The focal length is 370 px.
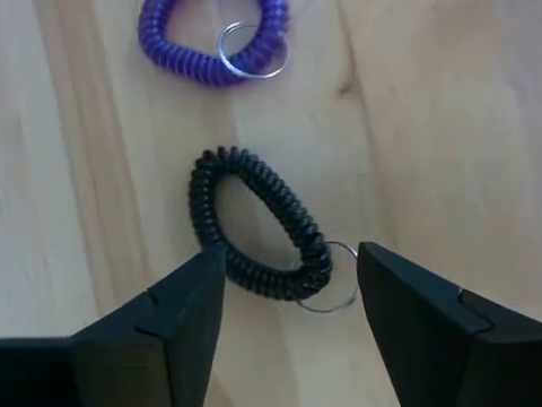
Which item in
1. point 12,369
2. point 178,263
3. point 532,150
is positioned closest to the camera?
point 12,369

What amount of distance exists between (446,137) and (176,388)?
0.344 ft

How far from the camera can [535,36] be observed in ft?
0.370

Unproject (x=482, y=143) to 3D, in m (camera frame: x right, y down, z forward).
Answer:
(0.066, -0.019, 0.116)

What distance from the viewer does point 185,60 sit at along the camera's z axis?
12.6cm

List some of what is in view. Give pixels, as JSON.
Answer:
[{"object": "black ring", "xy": [258, 222]}]

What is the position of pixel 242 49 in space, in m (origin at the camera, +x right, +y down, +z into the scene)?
(-0.010, -0.053, 0.126)

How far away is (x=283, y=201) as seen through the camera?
11.9cm

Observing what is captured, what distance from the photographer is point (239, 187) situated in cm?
13.0

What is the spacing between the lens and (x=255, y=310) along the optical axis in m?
0.129

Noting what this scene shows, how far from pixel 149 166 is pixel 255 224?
4.6 centimetres

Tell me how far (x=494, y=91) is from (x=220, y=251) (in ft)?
0.320

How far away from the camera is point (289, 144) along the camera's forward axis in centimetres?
12.7

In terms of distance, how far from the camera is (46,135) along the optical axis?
146 mm

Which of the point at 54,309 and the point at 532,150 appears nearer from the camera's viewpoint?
the point at 532,150

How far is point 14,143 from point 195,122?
0.080m

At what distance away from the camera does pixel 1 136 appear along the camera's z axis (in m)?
0.150

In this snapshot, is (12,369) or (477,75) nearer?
(12,369)
